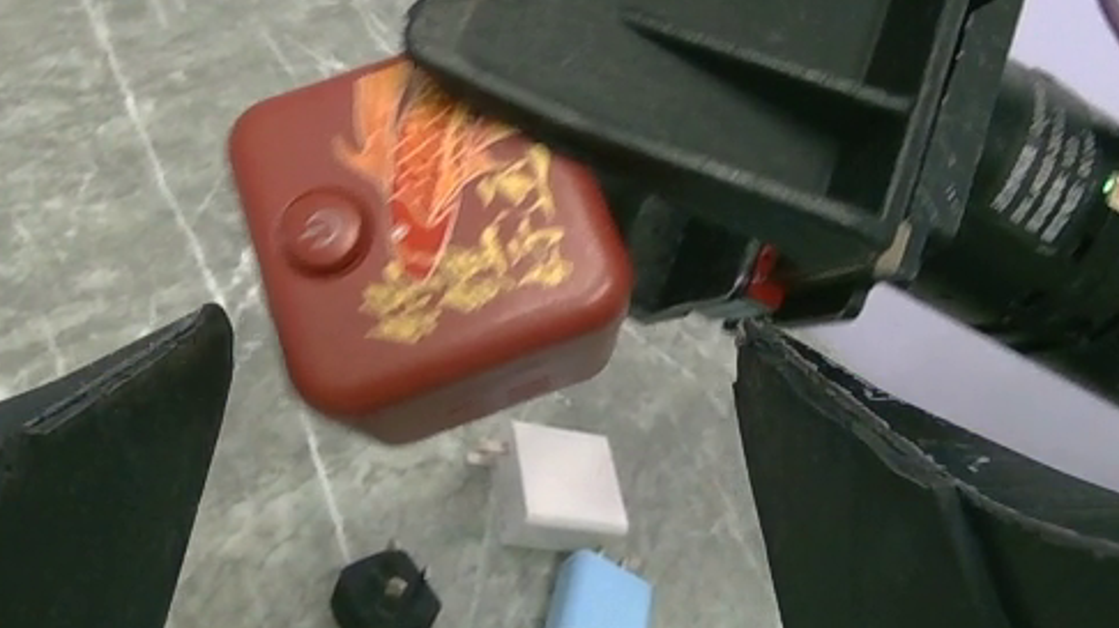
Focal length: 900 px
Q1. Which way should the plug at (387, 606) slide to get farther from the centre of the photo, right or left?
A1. left

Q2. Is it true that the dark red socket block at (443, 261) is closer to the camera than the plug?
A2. yes

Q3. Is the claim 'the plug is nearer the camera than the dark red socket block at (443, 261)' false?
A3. yes

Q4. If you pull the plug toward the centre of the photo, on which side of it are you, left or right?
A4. right

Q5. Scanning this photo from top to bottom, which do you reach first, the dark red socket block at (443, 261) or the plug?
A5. the dark red socket block

